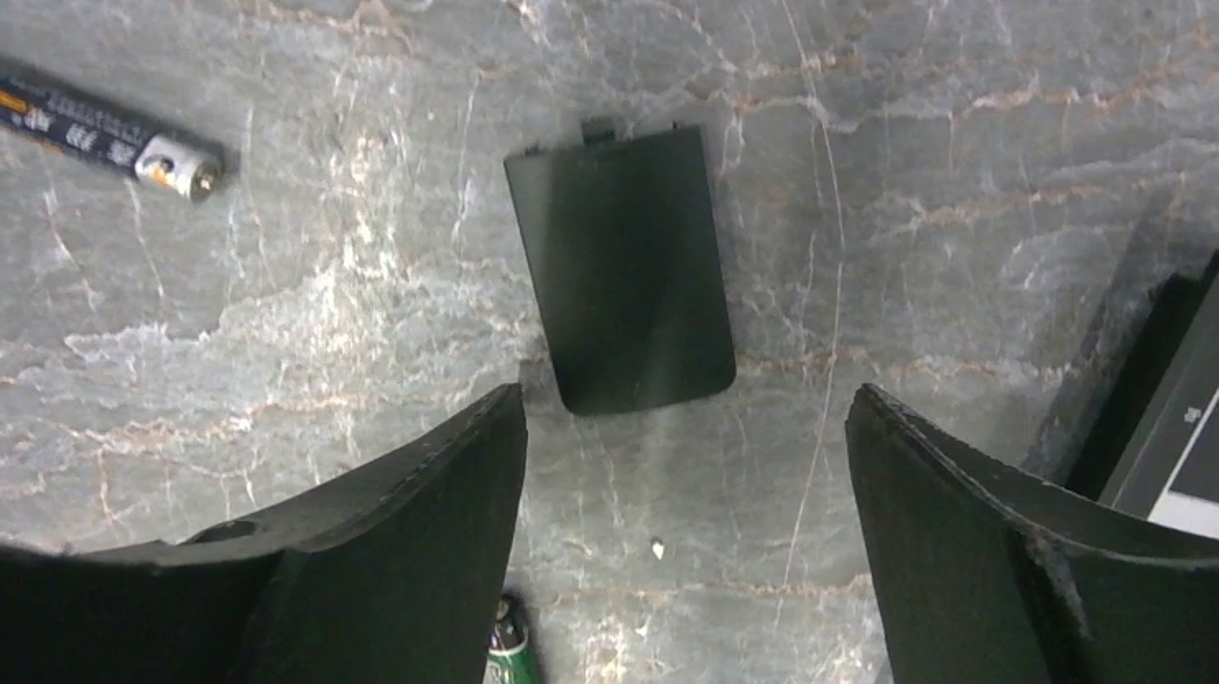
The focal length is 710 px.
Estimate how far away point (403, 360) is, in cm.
15.0
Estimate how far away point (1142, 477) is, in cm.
15.0
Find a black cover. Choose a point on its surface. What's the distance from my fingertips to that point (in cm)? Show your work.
Where the fingertips would meet: pixel (686, 398), depth ≈ 15.0 cm
Black cover: pixel (612, 201), depth ≈ 14.0 cm
Ahead = object depth - fingertip depth = 14.0 - 15.0 = -1.0 cm
Right of the fingertips ≈ -1.4 cm
Down from the fingertips ≈ -4.0 cm
Total distance = √(ahead² + right² + down²) = √((-1.0)² + (-1.4)² + (-4.0)²) = 4.4 cm
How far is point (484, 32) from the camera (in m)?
0.13
